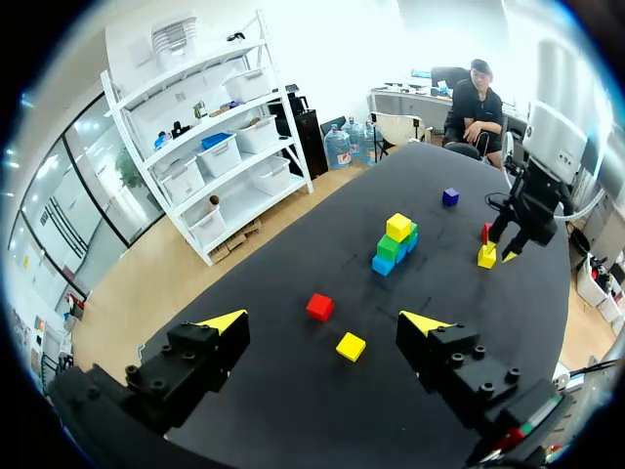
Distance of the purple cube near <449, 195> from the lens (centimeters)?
41.9 centimeters

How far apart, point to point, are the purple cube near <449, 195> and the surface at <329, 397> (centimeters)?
48.2 centimeters

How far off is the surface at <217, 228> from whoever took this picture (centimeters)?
142.0 centimeters

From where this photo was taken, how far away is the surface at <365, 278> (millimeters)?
355 millimeters

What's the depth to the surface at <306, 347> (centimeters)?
28.9 centimeters

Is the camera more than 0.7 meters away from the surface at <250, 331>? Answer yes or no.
no

